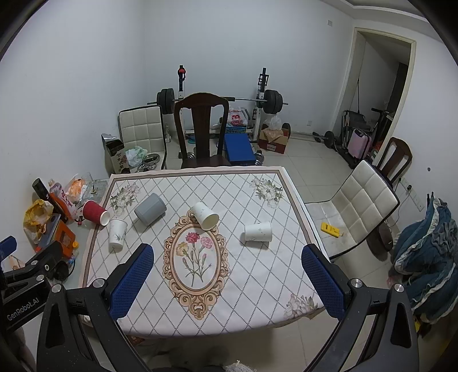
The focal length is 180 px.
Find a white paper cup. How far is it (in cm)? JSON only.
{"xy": [207, 219], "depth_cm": 57.7}
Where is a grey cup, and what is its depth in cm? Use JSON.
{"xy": [151, 207], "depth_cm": 57.7}
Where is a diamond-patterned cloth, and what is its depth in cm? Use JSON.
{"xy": [266, 273], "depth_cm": 51.3}
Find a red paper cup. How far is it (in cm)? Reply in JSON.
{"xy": [93, 212], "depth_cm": 53.6}
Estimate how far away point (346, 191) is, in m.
1.000
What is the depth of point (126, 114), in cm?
120.3
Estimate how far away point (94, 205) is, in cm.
55.3
